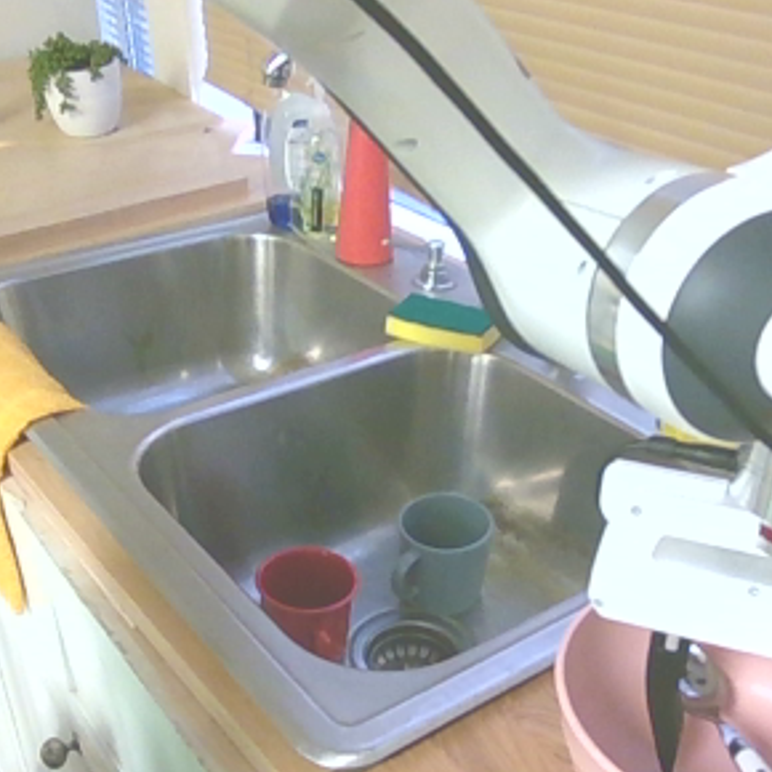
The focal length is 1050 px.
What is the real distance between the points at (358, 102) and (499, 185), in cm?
7.5
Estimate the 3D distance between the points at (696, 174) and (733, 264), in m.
0.060
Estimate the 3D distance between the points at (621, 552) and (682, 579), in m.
0.031
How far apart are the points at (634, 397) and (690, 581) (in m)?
0.140
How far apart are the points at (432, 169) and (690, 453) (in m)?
0.183
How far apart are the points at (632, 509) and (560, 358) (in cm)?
9.8
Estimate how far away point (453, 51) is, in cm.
39.2
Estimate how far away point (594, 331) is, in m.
0.400
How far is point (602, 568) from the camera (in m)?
0.522
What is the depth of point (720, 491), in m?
0.492
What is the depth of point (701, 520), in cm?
49.0
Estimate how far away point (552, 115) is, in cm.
43.6
